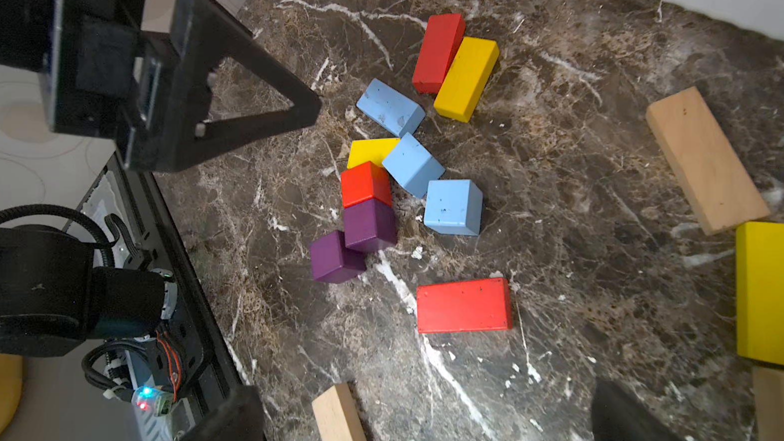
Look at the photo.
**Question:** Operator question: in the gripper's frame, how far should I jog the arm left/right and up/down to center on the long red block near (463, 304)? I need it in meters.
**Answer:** right by 0.023 m, down by 0.059 m

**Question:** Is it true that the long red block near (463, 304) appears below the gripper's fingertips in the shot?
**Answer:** no

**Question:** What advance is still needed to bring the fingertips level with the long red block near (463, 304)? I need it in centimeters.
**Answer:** around 10.5 cm

